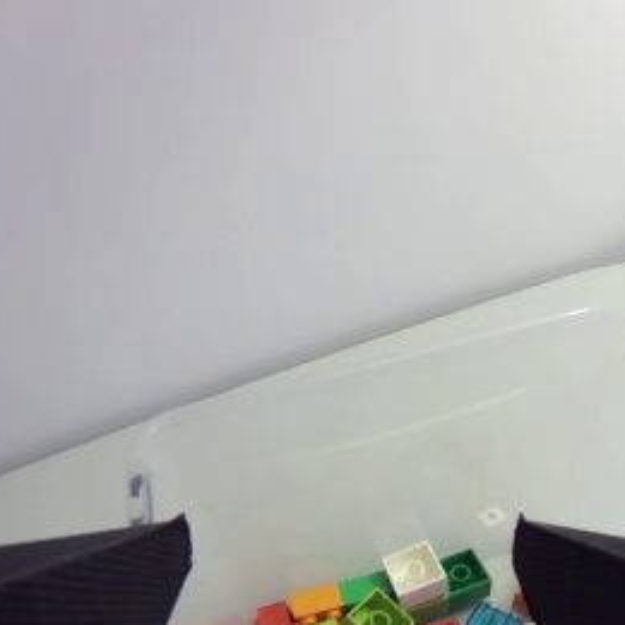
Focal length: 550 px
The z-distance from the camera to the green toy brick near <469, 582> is 33.8 cm.
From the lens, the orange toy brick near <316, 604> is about 32.1 cm away.
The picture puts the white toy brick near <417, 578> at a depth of 31.9 cm.
